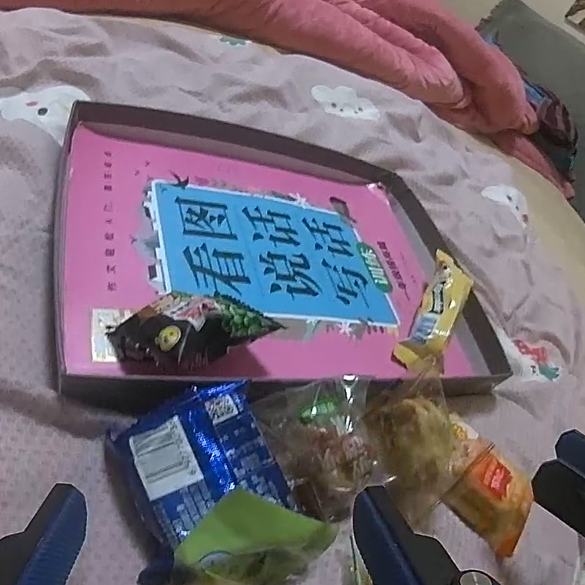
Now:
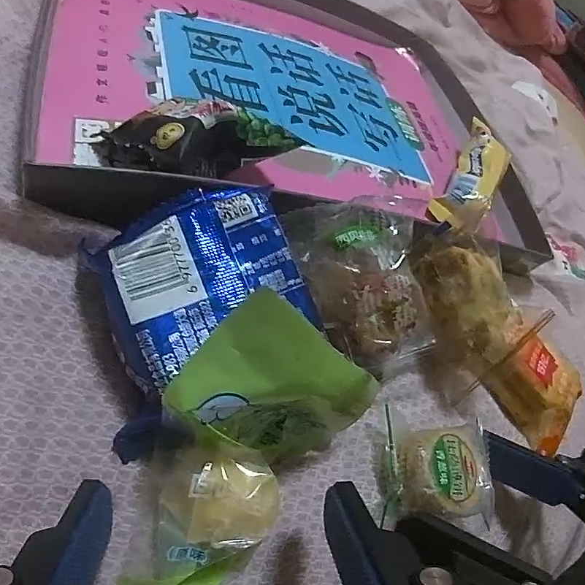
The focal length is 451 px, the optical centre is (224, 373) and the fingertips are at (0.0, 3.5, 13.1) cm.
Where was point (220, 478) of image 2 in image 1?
out of view
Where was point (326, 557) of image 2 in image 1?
out of view
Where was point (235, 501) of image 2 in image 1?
out of view
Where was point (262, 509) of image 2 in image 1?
out of view
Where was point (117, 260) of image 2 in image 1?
[137, 452]
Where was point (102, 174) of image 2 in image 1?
[121, 382]
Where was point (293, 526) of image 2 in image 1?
out of view
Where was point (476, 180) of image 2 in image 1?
[437, 319]
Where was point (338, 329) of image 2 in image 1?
[307, 482]
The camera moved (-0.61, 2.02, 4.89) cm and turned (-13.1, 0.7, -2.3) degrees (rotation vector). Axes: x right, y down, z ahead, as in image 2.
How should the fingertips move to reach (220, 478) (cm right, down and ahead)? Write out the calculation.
Same point in image 1: out of view, so can't triangulate
Estimated depth ≈ 11.4 cm
Right of the camera = (x - centre x) · depth / focal length = (220 - 224) · 11.4 / 451 = -0.1 cm
Down from the camera = (y - centre y) · depth / focal length = (478 - 373) · 11.4 / 451 = 2.7 cm
Offset = (right, down, depth) - fingertips = (-0.1, 2.7, 11.4) - (0.0, 3.5, 13.1) = (-0.1, -0.8, -1.7) cm
Between the fingers? maybe
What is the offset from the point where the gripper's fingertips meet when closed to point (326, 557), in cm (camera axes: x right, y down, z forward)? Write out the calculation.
Same point in image 1: out of view, so can't triangulate
Estimated depth ≈ 14.5 cm
Right of the camera ≈ 3.6 cm
Down from the camera ≈ 6.4 cm
Offset = (right, down, depth) - fingertips = (3.6, 6.4, 14.5) - (0.0, 3.5, 13.1) = (3.6, 2.9, 1.4) cm
Between the fingers? no
